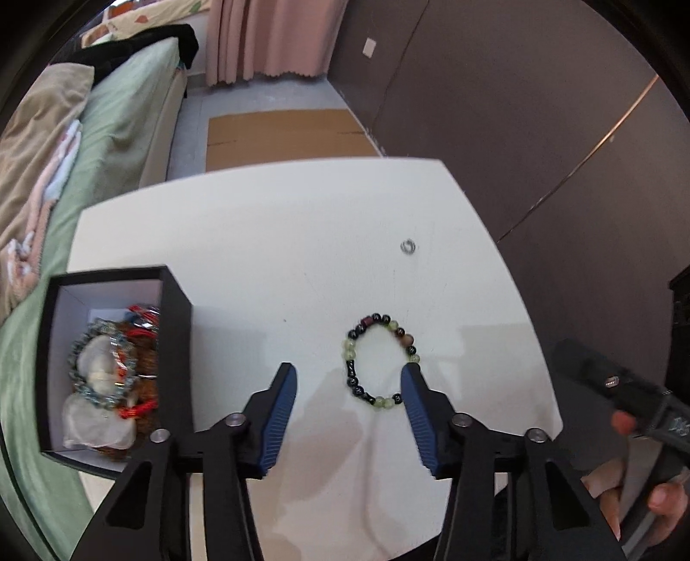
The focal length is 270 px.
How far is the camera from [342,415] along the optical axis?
0.167m

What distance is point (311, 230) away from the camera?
21.6 centimetres

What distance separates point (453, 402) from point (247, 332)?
16.4 centimetres

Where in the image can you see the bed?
(125, 112)

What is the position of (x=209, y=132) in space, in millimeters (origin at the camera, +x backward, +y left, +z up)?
(-832, 574, 697)

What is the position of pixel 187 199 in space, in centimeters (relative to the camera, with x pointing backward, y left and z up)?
(-19.9, 14.7, 9.2)

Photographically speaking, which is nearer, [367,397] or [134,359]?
[134,359]

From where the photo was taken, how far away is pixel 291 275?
19.6cm

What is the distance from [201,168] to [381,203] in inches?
32.73

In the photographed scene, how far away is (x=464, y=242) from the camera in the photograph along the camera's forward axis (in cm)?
25.4

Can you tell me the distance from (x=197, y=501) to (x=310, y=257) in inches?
7.93

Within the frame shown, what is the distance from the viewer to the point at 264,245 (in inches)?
7.90

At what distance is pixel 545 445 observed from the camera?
0.182 feet

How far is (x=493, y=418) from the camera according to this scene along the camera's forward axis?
7.37 inches

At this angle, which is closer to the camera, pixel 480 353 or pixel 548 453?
pixel 548 453

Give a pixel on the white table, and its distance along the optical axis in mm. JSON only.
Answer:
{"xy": [280, 241], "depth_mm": 205}

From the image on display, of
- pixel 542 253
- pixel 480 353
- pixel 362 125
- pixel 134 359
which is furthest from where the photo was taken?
pixel 362 125

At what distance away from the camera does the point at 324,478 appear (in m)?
0.146

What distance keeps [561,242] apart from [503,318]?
0.403m
